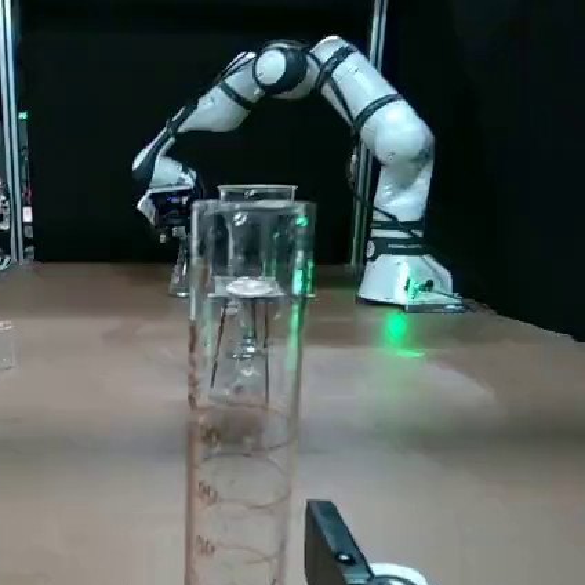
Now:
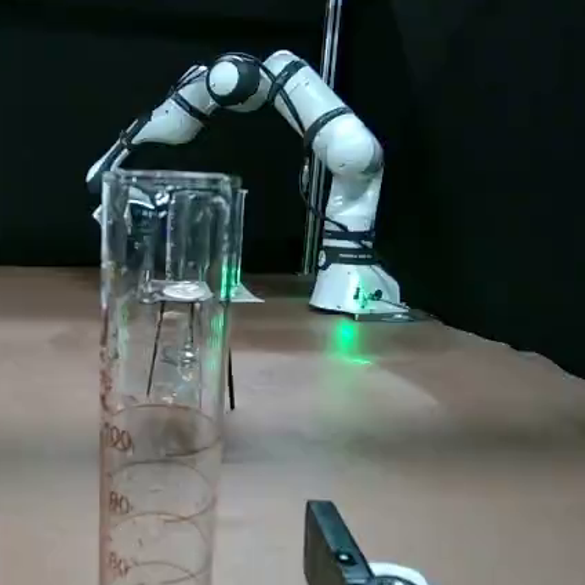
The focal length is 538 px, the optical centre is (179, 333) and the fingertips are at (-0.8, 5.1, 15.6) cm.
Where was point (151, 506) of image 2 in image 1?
[233, 495]
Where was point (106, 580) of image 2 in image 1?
[193, 560]
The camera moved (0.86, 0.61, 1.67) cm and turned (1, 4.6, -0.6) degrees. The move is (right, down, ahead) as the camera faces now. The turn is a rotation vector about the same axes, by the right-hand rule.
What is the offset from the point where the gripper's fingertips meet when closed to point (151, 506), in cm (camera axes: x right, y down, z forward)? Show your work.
Same point in image 1: (233, 495)
Lens distortion: small
Corrected for the turn = (233, 495) rotated by (-1, -4.6, 0.6) degrees = (188, 505)
Disparity in x = 188 − 151 = 37 px
Pixels from centre = 188 − 179 = 9 px
Depth = (focal length × move right − pixels from centre × move ahead) / disparity = (538 × 0.86 − 9 × 1.67) / 37 = (462.68 − 15.03) / 37 = 447.65 / 37 = 12.1 cm
Right of the camera = (x − centre x) × depth / focal length = (151 − 179) × 12.1 / 538 = -0.6 cm
Down from the camera = (y − centre y) × depth / focal length = (506 − 333) × 12.1 / 538 = 3.9 cm
Offset = (right, down, depth) − fingertips = (-0.6, 3.9, 12.1) − (-0.8, 5.1, 15.6) = (0.2, -1.2, -3.5) cm
Is that point where the fingertips would close? maybe
